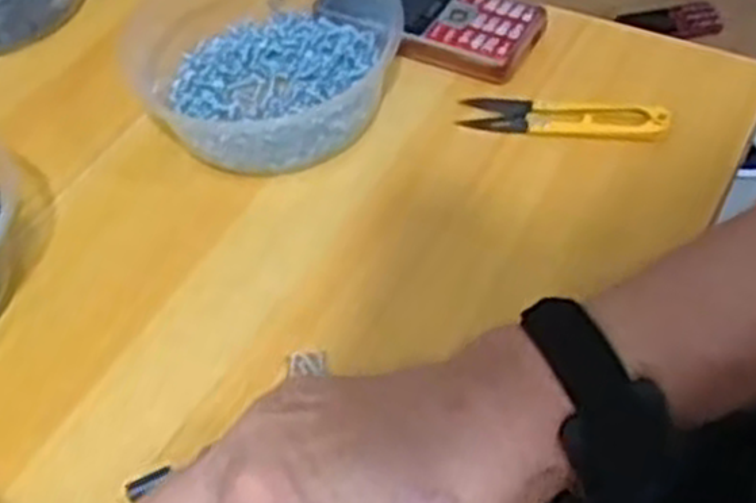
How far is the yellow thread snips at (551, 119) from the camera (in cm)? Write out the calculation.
Edges: (465, 113), (669, 126)
Actual size ≈ 10.8 cm
Apparent size = √((669 − 465)² + (126 − 113)²) = 204 px
Focal length ≈ 1080 px
Distance from the camera = focal length × actual size ÷ apparent size = 1080 × 10.8 ÷ 204 = 57.2 cm
